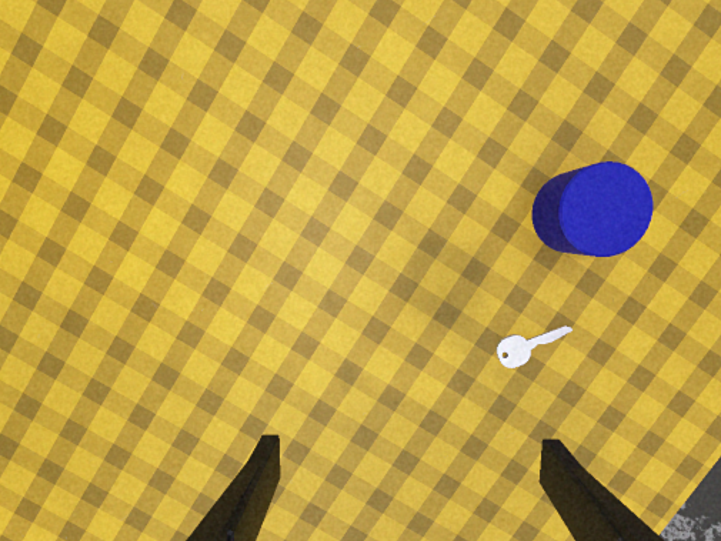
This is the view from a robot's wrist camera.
[request] In the actual world, the surface at (457, 324) is how far from the cylinder @ (593, 210)? No need to be exact.
[reply] 4 in
[request] Tell me the distance from the viewpoint to the surface at (530, 204). No need to be exact.
[reply] 8 in
[request] What's the depth to the key @ (523, 346)? No need to be exact.
[reply] 8 in
[request] the surface at (486, 191) further than 4 in from cam
(Y/N)
[reply] Y
[request] How far does the camera sit from the cylinder @ (593, 210)? No need to be exact.
[reply] 6 in
